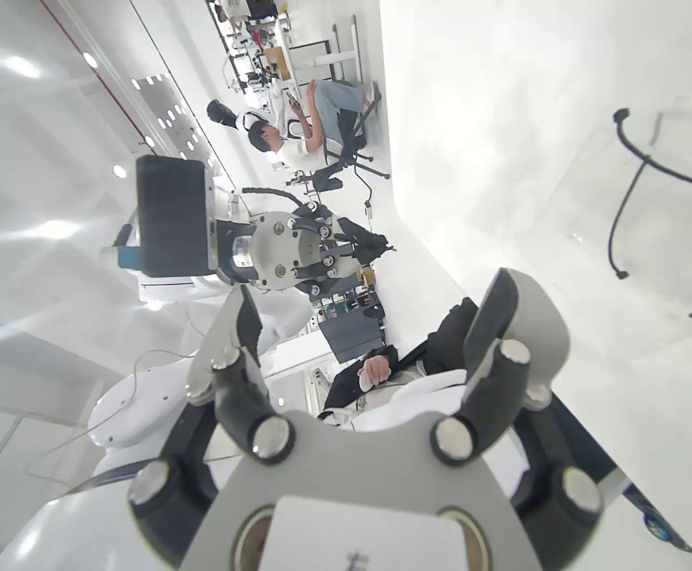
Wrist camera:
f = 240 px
**Less than 0.5ft from the camera: is that where point column 497, row 203 is? Write 1 for yes and 0 for no.**
0

**How far away from the viewer does point column 195, row 166 sit, in feet?**
~0.4ft

**Does point column 338, row 164 sit beyond the 10ft mark from the camera? Write 1 for yes and 0 for no.**
0

**Could you estimate how far point column 540, row 232 is from the camera, in feet?**
~0.7ft

**Taking depth into account, what's the distance between point column 497, row 203 and point column 149, row 21, in feet?**
~24.4ft

**What is the distance between point column 195, row 166 and point column 338, row 164, measured point to point, in feet?**
~8.1ft

